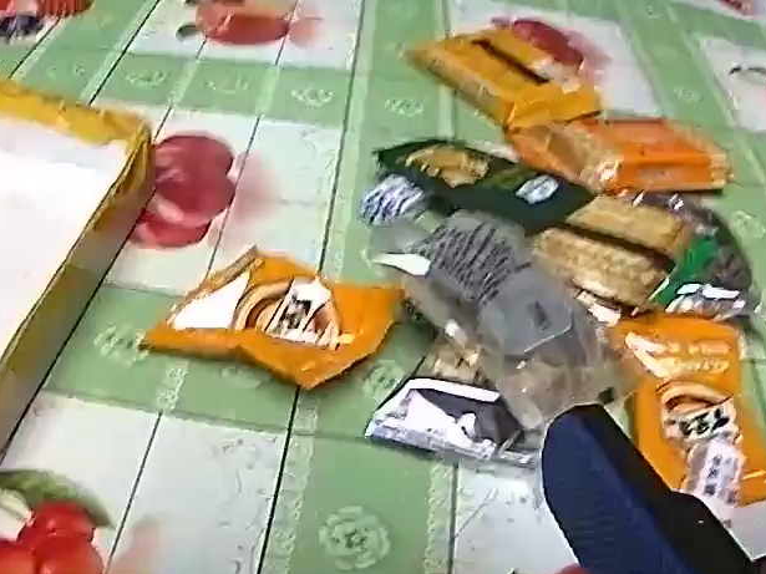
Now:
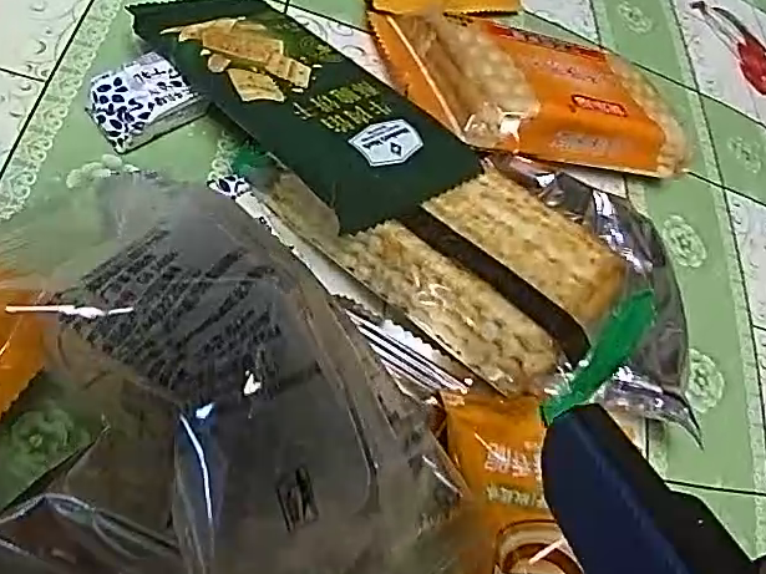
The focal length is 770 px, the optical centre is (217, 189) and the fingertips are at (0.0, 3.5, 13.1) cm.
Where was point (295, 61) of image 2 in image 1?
[475, 161]
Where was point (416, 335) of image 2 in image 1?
[580, 291]
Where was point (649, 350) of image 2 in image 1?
[721, 269]
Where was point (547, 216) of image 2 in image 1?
[637, 209]
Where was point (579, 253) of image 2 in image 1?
[661, 222]
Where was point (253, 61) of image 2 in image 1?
[452, 165]
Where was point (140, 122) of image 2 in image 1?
[396, 214]
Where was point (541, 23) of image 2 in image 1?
[618, 113]
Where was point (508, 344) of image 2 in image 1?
[629, 272]
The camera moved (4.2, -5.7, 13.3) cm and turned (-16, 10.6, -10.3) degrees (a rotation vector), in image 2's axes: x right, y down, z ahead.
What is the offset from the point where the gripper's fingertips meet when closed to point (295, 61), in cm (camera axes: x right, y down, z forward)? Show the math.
Same point in image 1: (475, 161)
Lens distortion: small
Without the rotation = (475, 161) rotated by (16, -10.6, 10.3) degrees = (352, -20)
Shift in y = -20 - 61 = -81 px
Pixels from centre = -20 - 189 = -209 px
Depth = (focal length * move down - pixels from centre * move ahead) / shift = (770 * (-5.7) - (-209) * 13.3) / (-81) = (-4389 - (-2779.7)) / (-81) = -1609.3 / (-81) = 19.9 cm
Right of the camera = (x - centre x) * depth / focal length = (295 - 217) * 19.9 / 770 = 2.0 cm
Down from the camera = (y - centre y) * depth / focal length = (61 - 189) * 19.9 / 770 = -3.3 cm
Offset = (right, down, depth) - fingertips = (2.0, -3.3, 19.9) - (0.0, 3.5, 13.1) = (2.0, -6.8, 6.8) cm
Would closing now pinch that exact spot? no
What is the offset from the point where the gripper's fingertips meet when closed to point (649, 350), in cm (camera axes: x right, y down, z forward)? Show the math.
Same point in image 1: (721, 269)
Lens distortion: too large to triangulate
Depth by eye ~ 18.1 cm
Right of the camera ~ 11.7 cm
Down from the camera ~ 4.3 cm
Offset = (right, down, depth) - fingertips = (11.7, 4.3, 18.1) - (0.0, 3.5, 13.1) = (11.7, 0.8, 5.0) cm
Would closing now pinch that exact spot? no
